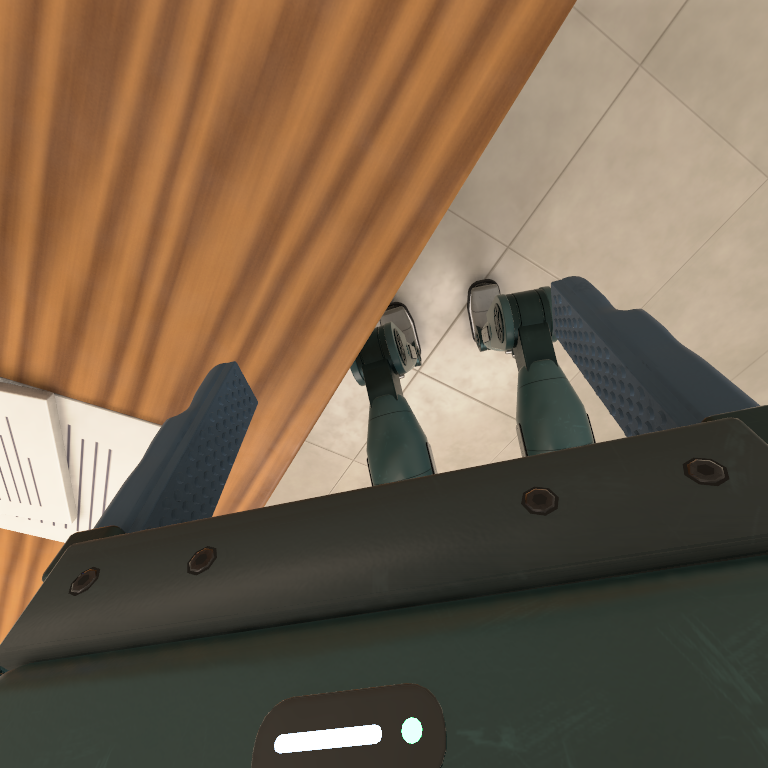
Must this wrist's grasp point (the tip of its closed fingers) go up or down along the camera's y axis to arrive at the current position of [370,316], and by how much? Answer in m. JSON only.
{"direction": "up", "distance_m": 0.058}

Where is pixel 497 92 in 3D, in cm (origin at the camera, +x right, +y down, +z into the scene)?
(9.1, -23.3, 34.2)

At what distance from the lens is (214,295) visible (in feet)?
1.44

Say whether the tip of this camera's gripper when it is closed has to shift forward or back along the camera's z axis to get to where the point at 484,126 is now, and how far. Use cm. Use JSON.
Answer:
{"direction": "forward", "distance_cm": 20.3}

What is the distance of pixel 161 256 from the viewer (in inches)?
16.35

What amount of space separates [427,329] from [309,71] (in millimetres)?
970

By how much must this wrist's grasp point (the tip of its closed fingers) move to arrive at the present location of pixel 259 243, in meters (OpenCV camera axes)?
(-0.122, -0.121, 0.256)

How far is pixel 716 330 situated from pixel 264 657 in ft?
5.28

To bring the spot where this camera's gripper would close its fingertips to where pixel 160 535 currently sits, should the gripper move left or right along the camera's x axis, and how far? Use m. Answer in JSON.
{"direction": "left", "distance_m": 0.040}

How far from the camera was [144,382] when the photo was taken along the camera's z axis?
1.633ft

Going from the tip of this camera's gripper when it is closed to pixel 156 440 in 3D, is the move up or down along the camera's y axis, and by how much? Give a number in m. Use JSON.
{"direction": "down", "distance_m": 0.029}

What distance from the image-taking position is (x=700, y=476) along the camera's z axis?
0.05 m

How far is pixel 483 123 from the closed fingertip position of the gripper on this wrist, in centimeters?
29.6

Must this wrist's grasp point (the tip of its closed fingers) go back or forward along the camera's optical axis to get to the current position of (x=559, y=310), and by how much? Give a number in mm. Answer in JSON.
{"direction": "back", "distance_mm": 19}

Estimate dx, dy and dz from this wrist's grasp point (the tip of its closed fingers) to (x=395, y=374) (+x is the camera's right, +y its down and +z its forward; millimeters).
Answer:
(19, -5, 660)

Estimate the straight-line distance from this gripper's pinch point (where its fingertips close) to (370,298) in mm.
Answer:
298

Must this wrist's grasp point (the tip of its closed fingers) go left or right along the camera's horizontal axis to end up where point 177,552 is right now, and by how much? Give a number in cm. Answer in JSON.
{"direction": "left", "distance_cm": 3.5}

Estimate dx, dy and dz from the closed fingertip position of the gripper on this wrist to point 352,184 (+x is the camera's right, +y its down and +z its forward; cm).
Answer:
(-3.1, -16.4, 22.7)

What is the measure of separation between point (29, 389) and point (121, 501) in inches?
20.54

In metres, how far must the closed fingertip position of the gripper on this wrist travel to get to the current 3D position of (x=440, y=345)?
1.18
